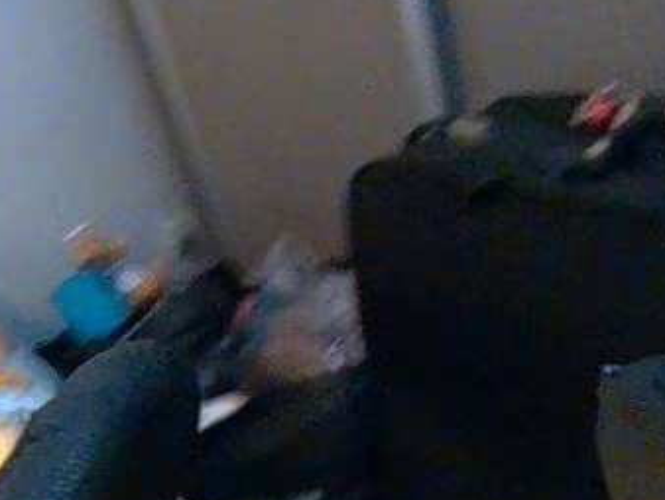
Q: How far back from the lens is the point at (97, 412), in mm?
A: 80 mm.
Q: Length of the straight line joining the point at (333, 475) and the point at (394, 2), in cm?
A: 56.3 cm.
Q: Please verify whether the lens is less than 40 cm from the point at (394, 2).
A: No.
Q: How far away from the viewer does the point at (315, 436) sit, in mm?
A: 955 mm.
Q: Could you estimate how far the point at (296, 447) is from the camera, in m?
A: 0.970 m.
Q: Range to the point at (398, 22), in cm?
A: 96.6 cm.
